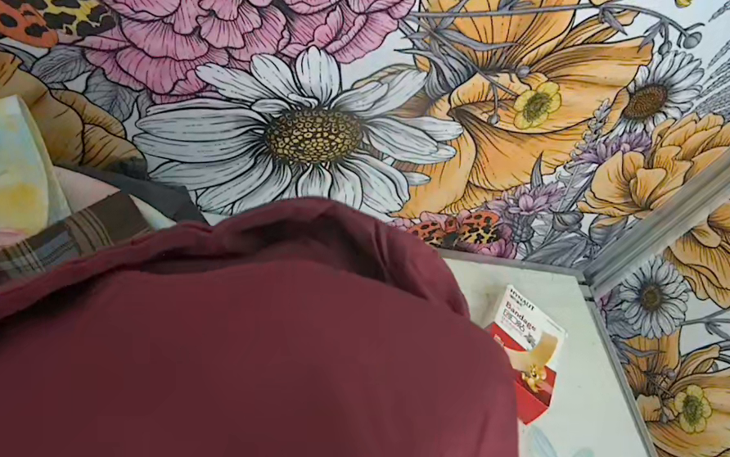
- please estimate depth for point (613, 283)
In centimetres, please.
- 91.0 centimetres
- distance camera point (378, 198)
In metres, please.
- 0.703 metres
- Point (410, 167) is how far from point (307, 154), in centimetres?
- 12.6 centimetres
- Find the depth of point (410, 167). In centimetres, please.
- 66.9 centimetres
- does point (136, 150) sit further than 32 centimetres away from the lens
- yes
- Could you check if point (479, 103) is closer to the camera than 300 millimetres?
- no
